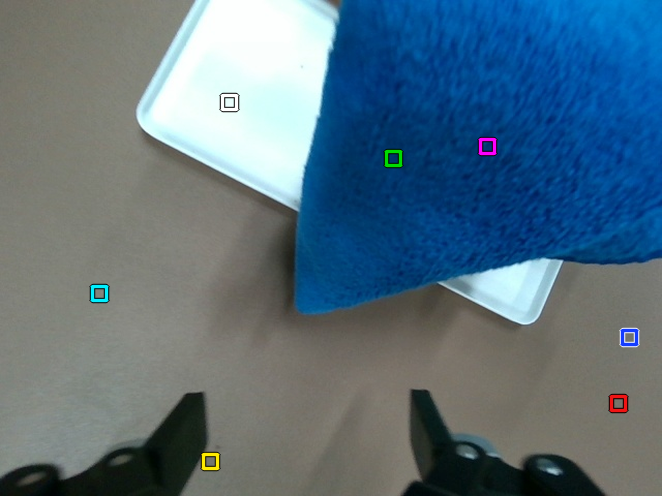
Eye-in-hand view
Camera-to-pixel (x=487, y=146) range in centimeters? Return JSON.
{"result_cm": 8.3}
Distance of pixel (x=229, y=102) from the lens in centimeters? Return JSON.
{"result_cm": 20.0}
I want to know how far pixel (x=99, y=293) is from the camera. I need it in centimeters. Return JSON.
{"result_cm": 19.0}
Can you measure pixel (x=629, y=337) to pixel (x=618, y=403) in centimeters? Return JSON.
{"result_cm": 4.2}
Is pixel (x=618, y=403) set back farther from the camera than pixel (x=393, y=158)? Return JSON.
{"result": true}
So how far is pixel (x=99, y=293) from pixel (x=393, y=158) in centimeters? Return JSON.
{"result_cm": 16.5}
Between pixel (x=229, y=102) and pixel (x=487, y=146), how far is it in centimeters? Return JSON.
{"result_cm": 15.4}
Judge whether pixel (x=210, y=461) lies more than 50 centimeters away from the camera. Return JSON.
{"result": false}
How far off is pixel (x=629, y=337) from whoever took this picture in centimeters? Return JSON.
{"result_cm": 25.3}
